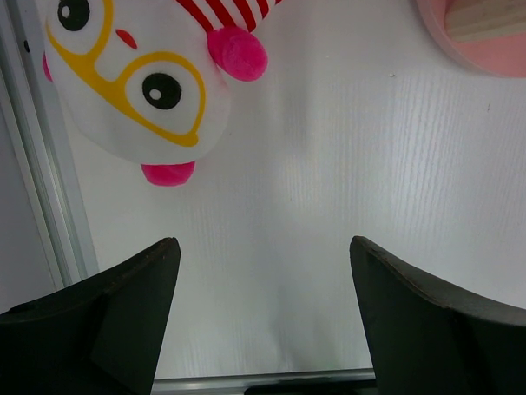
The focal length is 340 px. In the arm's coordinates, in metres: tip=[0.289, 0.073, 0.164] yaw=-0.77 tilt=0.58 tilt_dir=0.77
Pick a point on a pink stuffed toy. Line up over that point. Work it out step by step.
Pink stuffed toy: pixel (132, 61)
Going straight down, the gripper lands at: (262, 175)
Offset right in the image: about -0.070 m
Offset up in the image: about 0.084 m
Image right, in the arm's axes = (cos(yaw), sin(yaw)) = (cos(-0.77), sin(-0.77)) = (0.718, -0.696)
Image up, in the arm's axes = (-sin(yaw), cos(yaw)) = (0.696, 0.718)
Move = offset right * image right + offset up * image up = -0.070 * (0.718, -0.696) + 0.084 * (0.696, 0.718) = (0.008, 0.109) m
Target = tip + move = (0.289, 0.073) + (0.008, 0.109) = (0.297, 0.182) m
Length of the move = sqrt(0.008^2 + 0.109^2) = 0.109 m
Lined up before the move (within 0.02 m)? 0.109 >= 0.02, so no
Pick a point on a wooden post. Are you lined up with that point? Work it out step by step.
Wooden post: pixel (477, 16)
Going straight down, the gripper lands at: (262, 175)
Offset right in the image: about 0.133 m
Offset up in the image: about 0.109 m
Image right, in the arm's axes = (cos(yaw), sin(yaw)) = (cos(-0.77), sin(-0.77)) = (0.718, -0.696)
Image up, in the arm's axes = (-sin(yaw), cos(yaw)) = (0.696, 0.718)
Move = offset right * image right + offset up * image up = 0.133 * (0.718, -0.696) + 0.109 * (0.696, 0.718) = (0.171, -0.014) m
Target = tip + move = (0.289, 0.073) + (0.171, -0.014) = (0.460, 0.059) m
Length of the move = sqrt(0.171^2 + (-0.014)^2) = 0.172 m
Lined up (within 0.02 m)? 0.172 >= 0.02, so no
